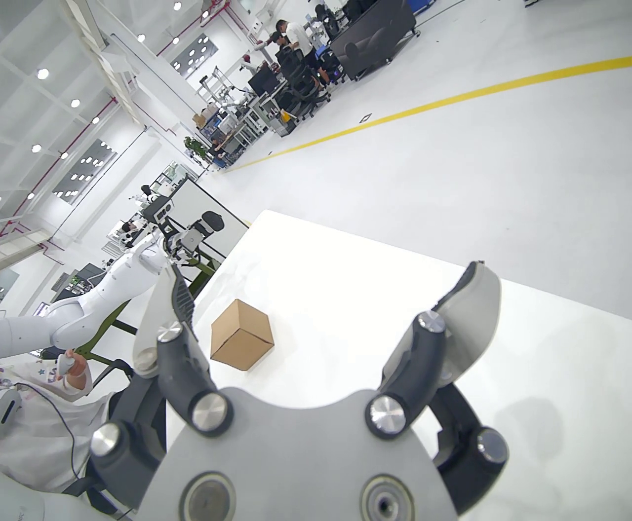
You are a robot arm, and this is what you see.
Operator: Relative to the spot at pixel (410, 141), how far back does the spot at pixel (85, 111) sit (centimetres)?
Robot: 350
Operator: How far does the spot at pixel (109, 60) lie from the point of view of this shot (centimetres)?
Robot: 401
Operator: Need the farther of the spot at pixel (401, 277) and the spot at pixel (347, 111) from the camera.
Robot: spot at pixel (347, 111)
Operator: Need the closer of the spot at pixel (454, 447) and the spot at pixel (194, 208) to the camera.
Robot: spot at pixel (454, 447)
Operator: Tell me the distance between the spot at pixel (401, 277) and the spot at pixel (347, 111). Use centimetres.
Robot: 317
